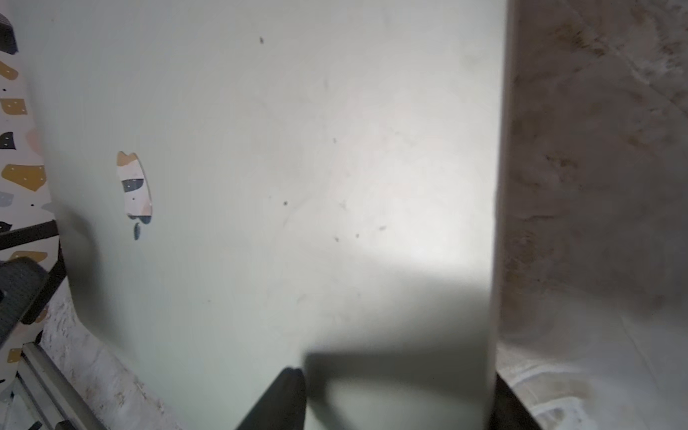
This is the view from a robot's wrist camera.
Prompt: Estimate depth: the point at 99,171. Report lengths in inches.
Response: 7.5 inches

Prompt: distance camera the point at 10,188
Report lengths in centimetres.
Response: 58.8 centimetres

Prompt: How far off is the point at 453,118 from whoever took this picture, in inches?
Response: 2.3 inches

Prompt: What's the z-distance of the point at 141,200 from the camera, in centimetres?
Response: 16.3 centimetres

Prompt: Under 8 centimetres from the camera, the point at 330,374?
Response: Nope

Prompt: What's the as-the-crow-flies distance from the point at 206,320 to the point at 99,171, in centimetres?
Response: 10.6 centimetres

